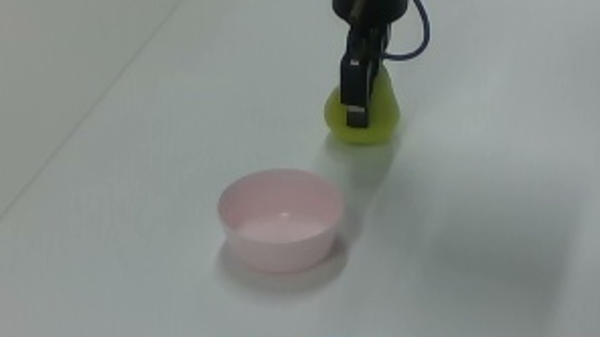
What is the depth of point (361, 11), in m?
1.159
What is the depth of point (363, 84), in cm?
117.9
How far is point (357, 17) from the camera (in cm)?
116.5
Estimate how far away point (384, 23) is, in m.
1.168
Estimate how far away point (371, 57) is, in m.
1.200
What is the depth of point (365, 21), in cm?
116.5
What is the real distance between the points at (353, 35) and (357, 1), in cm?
3.9
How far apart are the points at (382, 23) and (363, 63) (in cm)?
4.2
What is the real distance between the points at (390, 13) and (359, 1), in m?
0.033
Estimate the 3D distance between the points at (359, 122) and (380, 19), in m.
0.120
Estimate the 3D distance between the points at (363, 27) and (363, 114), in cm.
10.4
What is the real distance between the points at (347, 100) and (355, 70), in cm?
4.5
